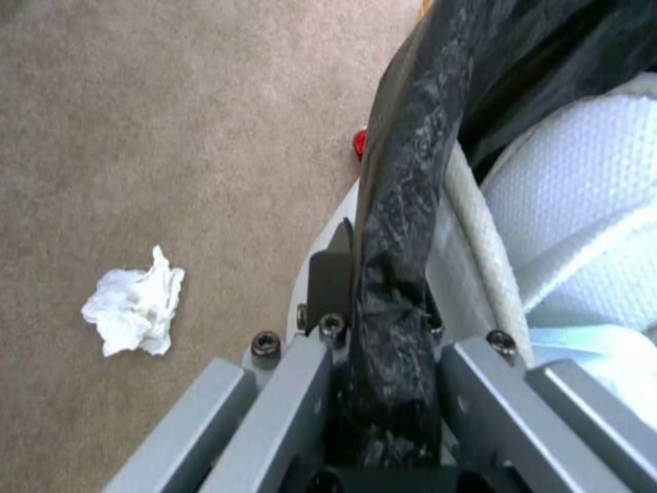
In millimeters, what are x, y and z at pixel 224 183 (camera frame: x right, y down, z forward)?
(-150, -67, 491)

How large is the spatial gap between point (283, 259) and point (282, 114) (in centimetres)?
19.9

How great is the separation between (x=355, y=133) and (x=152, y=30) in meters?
0.354

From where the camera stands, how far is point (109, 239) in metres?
0.416

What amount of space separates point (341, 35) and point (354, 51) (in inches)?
1.41

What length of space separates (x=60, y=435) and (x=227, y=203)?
0.272 m

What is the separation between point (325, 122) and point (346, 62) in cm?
13.5

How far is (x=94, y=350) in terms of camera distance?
373 millimetres

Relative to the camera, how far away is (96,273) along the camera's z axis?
0.399 meters

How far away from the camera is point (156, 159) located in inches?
18.46

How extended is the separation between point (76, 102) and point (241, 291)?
0.300m

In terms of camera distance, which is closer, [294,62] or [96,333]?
[96,333]

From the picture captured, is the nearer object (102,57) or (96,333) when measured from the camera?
(96,333)

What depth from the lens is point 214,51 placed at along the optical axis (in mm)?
563

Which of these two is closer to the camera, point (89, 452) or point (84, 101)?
point (89, 452)

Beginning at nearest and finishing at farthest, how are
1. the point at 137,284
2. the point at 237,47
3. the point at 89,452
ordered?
1. the point at 89,452
2. the point at 137,284
3. the point at 237,47

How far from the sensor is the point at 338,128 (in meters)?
0.598

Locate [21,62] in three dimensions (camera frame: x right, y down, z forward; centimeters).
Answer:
(-41.1, -18.4, 45.0)

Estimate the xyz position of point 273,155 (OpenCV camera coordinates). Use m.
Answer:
(-0.086, -0.107, 0.535)

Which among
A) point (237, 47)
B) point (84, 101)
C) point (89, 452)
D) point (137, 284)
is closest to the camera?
point (89, 452)

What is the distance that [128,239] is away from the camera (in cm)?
42.3

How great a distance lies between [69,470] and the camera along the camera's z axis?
0.333 meters

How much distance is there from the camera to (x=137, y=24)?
1.737 feet
